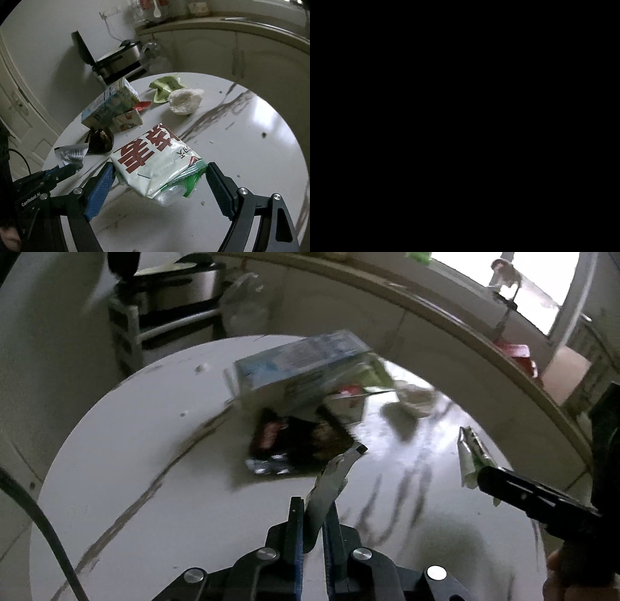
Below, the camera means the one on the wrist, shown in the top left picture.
Query: Which of the red wrapper seen at [142, 105] and the table seen at [246, 151] is at the front, depth-wise?
Result: the table
Query: Is the crumpled white wad seen at [184, 100] less than 8.7 cm out from the lens?
Result: no
Query: Measure how far the smaller carton seen at [127, 120] and the surface at [159, 236] are from each other.
Result: about 19.3 cm
Query: distance from camera to the smaller carton seen at [127, 120]?
Result: about 23.6 cm
Query: distance from the open-lidded appliance seen at [118, 59] to the table seen at [246, 151]?
Result: about 82.3 cm
